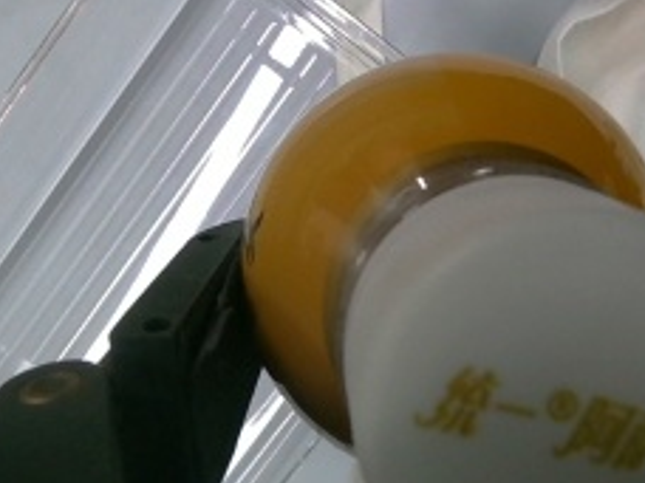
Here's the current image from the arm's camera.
**Question:** Give me the range from the camera to the point at x=315, y=326.
**Answer:** 7.9 cm

**Question:** Is the point at x=318, y=450 more in the foreground than the point at x=270, y=314? Return a boolean.
**Answer:** False

**Question:** Straight-line distance, the point at x=270, y=314 to the point at x=140, y=94?
**Answer:** 23.0 cm

**Question:** how far apart the point at x=145, y=213 and the point at x=94, y=238
**Answer:** 2.7 cm

**Question:** the depth at the point at x=140, y=94?
**Answer:** 28.7 cm

**Question:** Can you tell how far the point at x=94, y=238 is from the camera?
**Answer:** 29.9 cm

